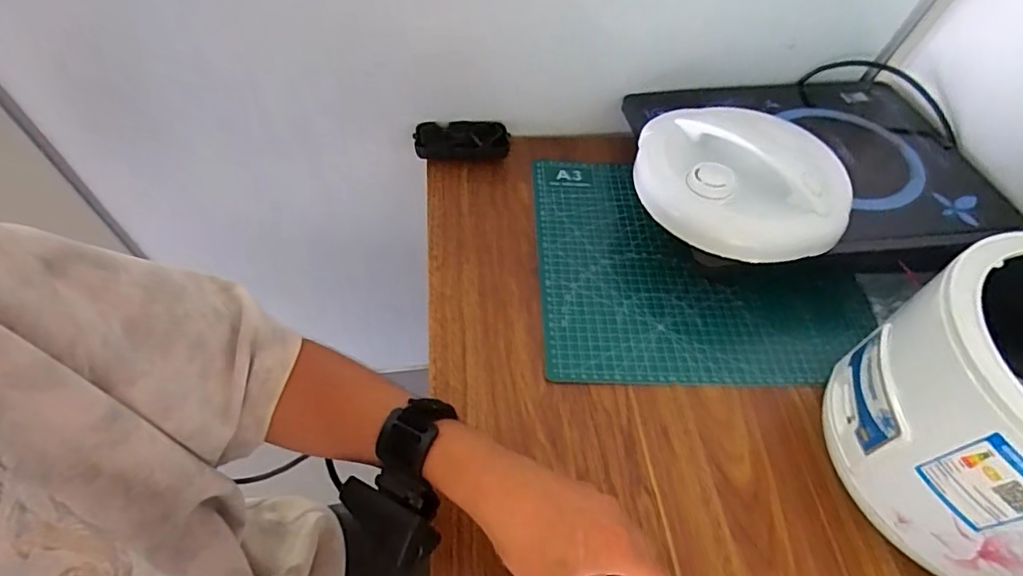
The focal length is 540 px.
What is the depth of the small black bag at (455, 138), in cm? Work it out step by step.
Endpoints: (413, 140), (509, 140)
True size ≈ 11.9 cm
Size in pixels = 509 - 413 = 96 px
Distance = focal length * true size / size in pixels = 540 * 11.9 / 96 = 66.9 cm
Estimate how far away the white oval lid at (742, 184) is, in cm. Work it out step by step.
Endpoints: (633, 184), (851, 184)
True size ≈ 21.8 cm
Size in pixels = 851 - 633 = 218 px
Distance = focal length * true size / size in pixels = 540 * 21.8 / 218 = 54.0 cm
